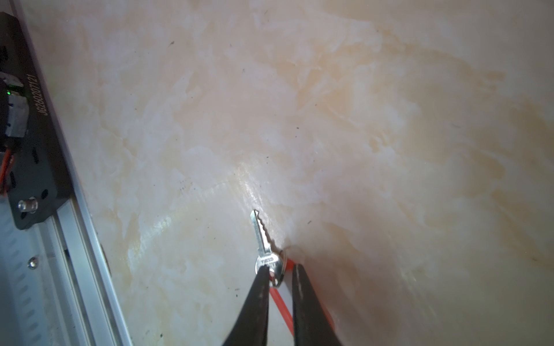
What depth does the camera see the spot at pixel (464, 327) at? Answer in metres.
0.085 m
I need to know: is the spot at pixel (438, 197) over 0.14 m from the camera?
no
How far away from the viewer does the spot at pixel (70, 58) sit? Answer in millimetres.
172 mm
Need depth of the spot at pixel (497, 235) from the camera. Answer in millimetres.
82 mm
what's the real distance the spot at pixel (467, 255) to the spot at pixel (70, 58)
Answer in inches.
12.2 in
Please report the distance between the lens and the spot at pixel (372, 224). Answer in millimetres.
96 mm
